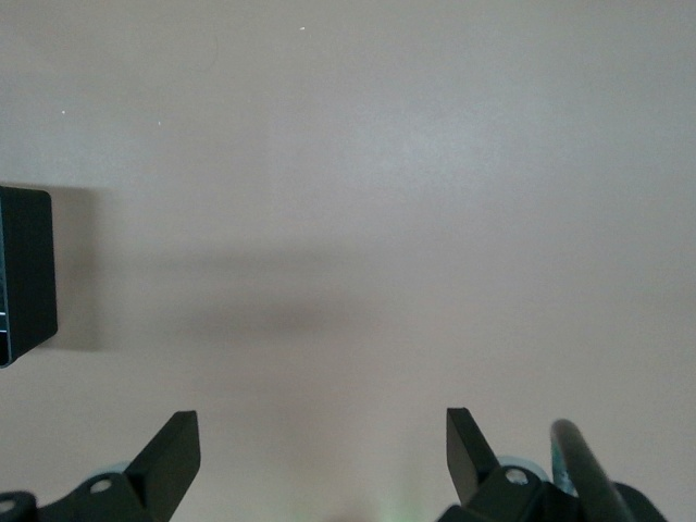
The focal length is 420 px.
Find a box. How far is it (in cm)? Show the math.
Pixel: (23, 273)
Opposite edges: (28, 189), (28, 351)
Size in the image = 351 − 189 = 162 px
True size ≈ 22.4 cm
Distance = focal length × true size ÷ size in the image = 420 × 22.4 ÷ 162 = 58.1 cm
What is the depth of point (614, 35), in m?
0.569
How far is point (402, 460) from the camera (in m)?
0.685
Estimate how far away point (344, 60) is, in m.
0.583
